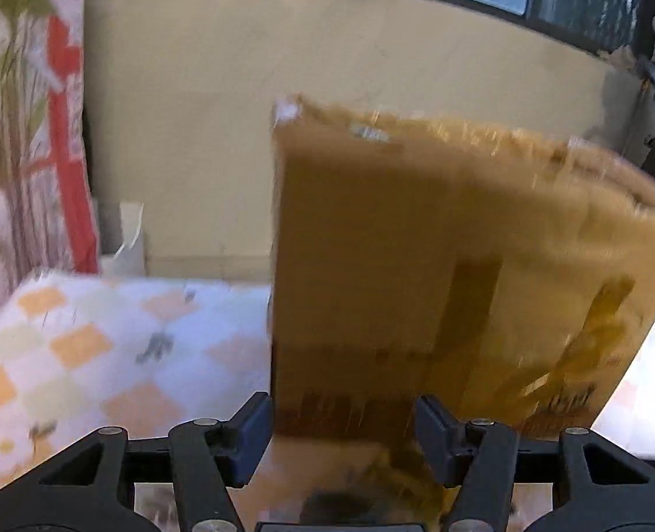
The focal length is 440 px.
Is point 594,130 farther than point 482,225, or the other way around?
point 594,130

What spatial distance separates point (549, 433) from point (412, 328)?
0.189m

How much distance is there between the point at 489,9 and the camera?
1356 mm

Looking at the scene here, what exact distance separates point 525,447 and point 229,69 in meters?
1.353

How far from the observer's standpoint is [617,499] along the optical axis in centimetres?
5.6

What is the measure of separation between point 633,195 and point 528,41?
54.31 inches

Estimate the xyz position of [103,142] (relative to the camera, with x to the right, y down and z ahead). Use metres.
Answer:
(-0.711, -0.404, 1.222)

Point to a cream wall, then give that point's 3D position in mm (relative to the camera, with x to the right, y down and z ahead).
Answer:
(292,69), at (-113, -618, 1268)

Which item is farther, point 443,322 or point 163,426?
point 163,426

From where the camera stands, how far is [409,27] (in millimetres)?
1268

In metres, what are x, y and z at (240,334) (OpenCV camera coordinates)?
(-0.086, 0.066, 0.419)

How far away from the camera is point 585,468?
69 mm

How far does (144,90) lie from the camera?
1186mm

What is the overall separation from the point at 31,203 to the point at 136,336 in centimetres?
29.6

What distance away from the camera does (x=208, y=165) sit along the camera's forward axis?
4.427ft

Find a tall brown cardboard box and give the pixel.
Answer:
(467, 278)

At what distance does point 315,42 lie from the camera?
1.241 meters

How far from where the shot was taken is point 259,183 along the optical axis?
4.671ft

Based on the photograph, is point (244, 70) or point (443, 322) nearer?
point (443, 322)
